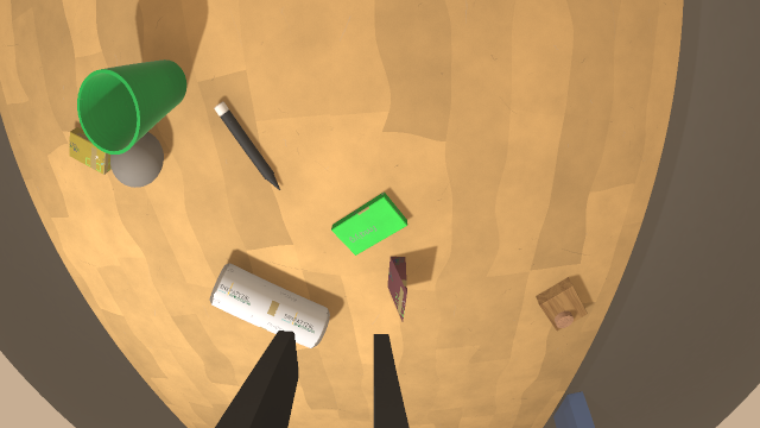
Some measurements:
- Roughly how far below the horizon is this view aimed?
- About 58 degrees.
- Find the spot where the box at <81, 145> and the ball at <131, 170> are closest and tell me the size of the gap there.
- About 0.030 m.
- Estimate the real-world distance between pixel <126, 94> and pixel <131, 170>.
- About 0.070 m.
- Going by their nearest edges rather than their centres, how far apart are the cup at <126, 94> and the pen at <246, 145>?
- About 0.035 m.
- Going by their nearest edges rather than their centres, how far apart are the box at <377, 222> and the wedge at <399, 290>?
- About 0.028 m.
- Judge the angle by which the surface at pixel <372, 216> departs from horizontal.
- About 0 degrees.
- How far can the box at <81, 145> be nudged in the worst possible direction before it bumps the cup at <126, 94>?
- About 0.081 m.
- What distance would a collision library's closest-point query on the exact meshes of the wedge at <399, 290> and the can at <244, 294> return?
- About 0.075 m.
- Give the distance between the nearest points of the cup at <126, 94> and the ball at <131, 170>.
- About 0.017 m.
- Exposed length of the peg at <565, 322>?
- About 0.009 m.
